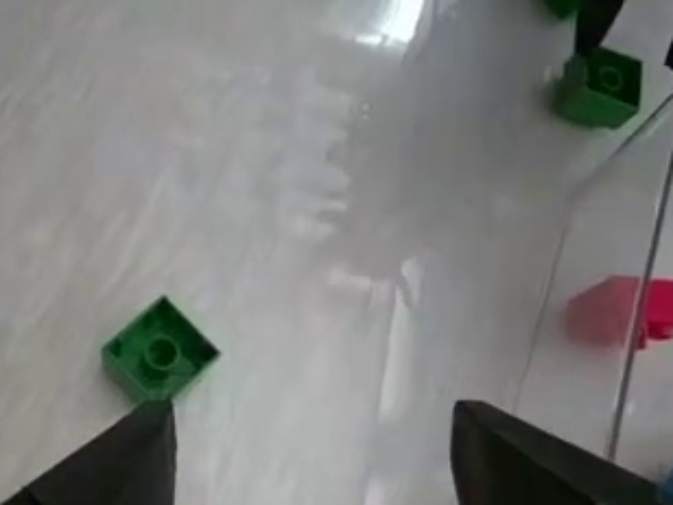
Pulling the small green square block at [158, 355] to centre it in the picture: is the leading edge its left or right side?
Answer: right
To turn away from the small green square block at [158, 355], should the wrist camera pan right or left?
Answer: right
